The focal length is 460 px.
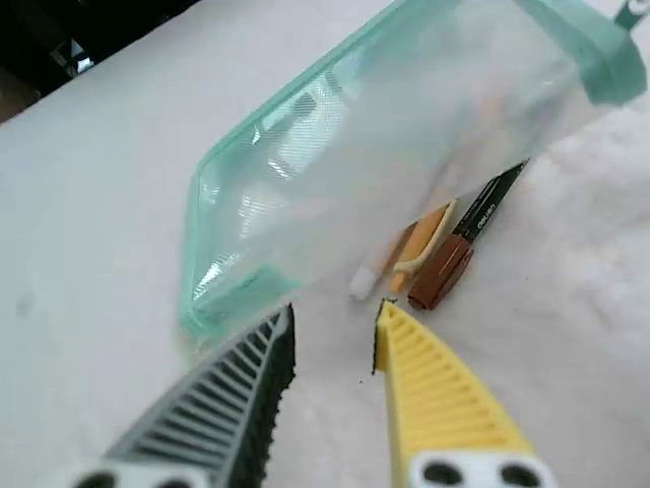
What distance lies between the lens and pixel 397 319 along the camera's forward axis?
12.7 centimetres

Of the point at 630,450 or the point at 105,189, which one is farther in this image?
the point at 105,189

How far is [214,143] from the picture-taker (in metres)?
0.331

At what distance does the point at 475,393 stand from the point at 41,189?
38.9cm

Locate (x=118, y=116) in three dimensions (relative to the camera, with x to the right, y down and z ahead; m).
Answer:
(-0.173, -0.109, 0.385)

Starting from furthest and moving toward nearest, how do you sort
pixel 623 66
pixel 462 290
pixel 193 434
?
1. pixel 462 290
2. pixel 623 66
3. pixel 193 434

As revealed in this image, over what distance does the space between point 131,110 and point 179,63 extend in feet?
0.187

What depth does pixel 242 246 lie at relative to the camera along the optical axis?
0.904 feet

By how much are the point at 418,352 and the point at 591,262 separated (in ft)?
0.451

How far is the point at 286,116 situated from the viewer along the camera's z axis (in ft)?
1.013

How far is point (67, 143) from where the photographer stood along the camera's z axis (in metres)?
0.390

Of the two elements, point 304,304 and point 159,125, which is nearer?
point 304,304

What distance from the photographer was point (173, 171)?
0.331 m

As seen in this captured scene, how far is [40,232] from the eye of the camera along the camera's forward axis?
347 millimetres

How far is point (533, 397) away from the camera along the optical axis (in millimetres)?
190

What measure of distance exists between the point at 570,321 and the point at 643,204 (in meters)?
0.066

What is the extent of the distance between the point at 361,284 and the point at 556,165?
0.117 m

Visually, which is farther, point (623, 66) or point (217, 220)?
point (217, 220)

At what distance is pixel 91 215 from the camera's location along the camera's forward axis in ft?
1.105

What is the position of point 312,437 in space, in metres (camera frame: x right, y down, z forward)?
(-0.006, 0.087, 0.212)

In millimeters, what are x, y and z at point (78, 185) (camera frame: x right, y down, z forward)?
(-192, -48, 359)

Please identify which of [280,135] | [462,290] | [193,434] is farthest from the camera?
[280,135]

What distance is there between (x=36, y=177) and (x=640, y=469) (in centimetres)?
44.0
